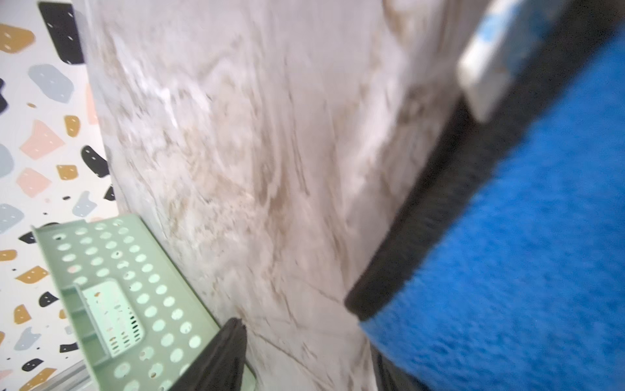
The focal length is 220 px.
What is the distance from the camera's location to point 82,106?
0.912ft

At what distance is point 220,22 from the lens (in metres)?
0.10

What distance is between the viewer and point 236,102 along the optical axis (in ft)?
0.36

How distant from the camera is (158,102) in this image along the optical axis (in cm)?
15.7

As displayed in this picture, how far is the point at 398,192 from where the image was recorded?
7.3 centimetres

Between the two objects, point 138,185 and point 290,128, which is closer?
point 290,128

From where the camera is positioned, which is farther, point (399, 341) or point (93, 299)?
point (93, 299)

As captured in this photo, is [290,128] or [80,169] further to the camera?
[80,169]

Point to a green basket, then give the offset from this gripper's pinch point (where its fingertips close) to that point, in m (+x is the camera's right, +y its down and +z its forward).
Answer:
(111, 288), offset (-0.180, 0.023, 0.103)

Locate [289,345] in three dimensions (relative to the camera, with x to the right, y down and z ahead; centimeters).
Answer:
(-1.2, 8.2, 13.4)

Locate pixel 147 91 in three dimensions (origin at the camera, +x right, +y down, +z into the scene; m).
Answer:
(-0.121, -0.077, 0.163)

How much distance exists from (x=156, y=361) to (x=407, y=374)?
191mm

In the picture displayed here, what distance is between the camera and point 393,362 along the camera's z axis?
0.07 m

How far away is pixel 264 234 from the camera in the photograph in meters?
0.12

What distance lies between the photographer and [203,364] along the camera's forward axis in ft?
0.22

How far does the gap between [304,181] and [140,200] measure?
0.23 meters

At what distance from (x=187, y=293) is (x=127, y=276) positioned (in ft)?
0.20

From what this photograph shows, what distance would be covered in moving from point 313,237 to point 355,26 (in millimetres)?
75
